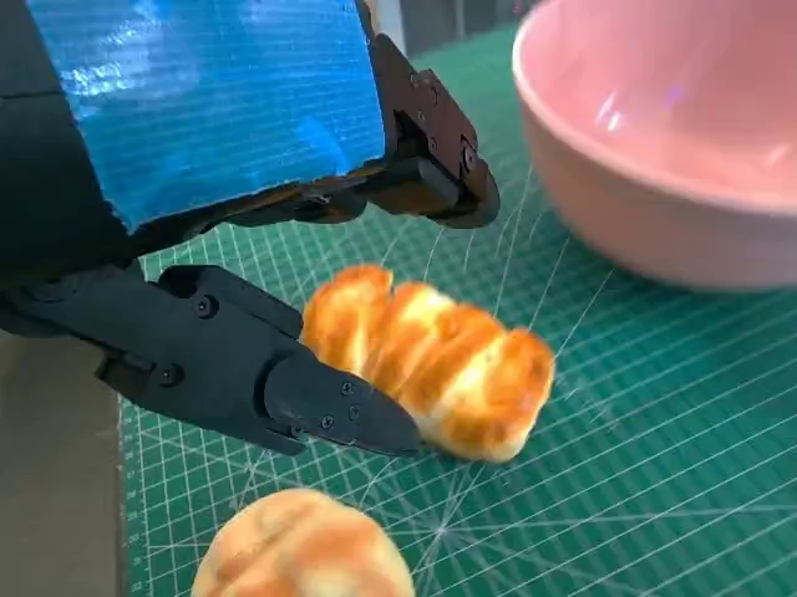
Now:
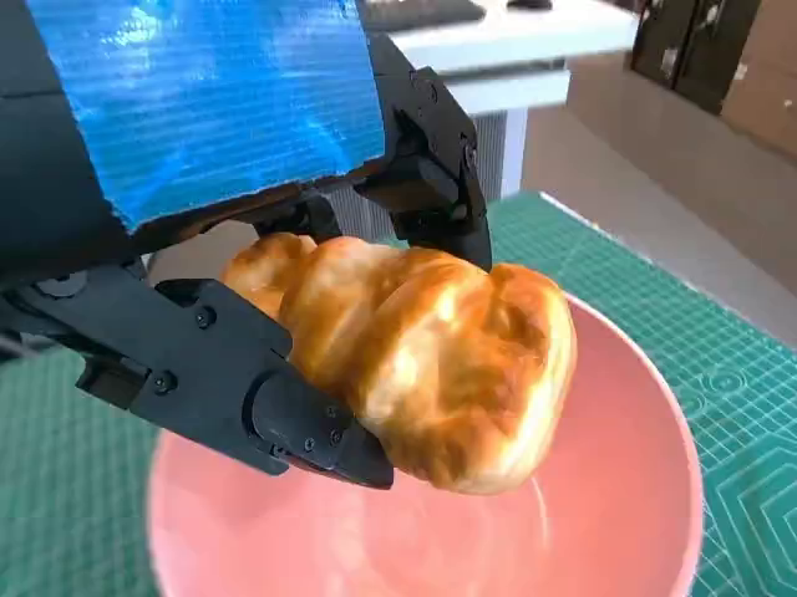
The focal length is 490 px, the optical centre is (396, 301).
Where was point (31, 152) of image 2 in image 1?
on the gripper
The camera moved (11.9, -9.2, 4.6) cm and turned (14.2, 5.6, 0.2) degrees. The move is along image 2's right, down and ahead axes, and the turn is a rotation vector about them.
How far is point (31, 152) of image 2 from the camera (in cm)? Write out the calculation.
Same point in image 1: it moves with the camera, so can't triangulate
Depth ≈ 5.0 cm
